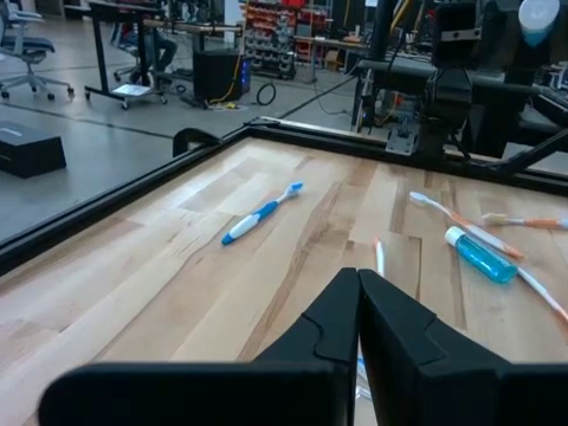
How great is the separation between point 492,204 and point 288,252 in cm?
25.5

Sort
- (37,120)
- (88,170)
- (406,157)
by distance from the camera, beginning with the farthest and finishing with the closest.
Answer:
(37,120) → (88,170) → (406,157)

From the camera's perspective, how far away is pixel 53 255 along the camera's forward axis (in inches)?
12.59

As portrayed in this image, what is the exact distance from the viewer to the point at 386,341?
72 millimetres

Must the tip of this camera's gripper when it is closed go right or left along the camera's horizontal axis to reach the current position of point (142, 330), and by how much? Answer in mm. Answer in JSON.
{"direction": "left", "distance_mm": 114}

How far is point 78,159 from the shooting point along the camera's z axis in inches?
87.12

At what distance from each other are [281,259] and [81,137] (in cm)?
248.8

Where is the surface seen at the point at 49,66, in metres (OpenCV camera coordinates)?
(-2.031, -1.273, 3.548)

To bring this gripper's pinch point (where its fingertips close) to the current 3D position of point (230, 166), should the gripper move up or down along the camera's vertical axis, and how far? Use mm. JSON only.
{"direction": "up", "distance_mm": 75}

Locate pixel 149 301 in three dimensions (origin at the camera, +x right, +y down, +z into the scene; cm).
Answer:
(-9.5, 6.3, 28.3)

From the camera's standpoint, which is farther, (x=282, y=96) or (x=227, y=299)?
(x=282, y=96)

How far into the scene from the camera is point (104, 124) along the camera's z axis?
2.634 meters

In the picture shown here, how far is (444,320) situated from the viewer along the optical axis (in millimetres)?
273

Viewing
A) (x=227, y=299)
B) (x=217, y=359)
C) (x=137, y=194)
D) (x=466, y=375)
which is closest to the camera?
(x=466, y=375)

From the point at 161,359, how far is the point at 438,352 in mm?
221

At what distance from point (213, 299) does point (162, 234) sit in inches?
3.68

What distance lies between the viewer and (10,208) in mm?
1807

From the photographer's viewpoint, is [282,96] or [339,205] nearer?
[339,205]

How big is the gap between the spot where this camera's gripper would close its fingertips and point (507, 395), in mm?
74

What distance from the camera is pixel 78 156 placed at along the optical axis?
2239mm

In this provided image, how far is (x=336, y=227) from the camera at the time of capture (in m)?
0.367

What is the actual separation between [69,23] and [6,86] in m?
1.394

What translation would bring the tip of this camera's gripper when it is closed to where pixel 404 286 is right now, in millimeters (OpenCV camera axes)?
(76, 40, 194)

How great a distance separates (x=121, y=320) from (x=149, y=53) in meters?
3.566

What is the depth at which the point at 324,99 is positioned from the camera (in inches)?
130.85

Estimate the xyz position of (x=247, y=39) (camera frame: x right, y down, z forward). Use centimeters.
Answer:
(-32.7, -162.8, 365.5)

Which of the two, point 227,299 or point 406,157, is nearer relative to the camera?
point 227,299
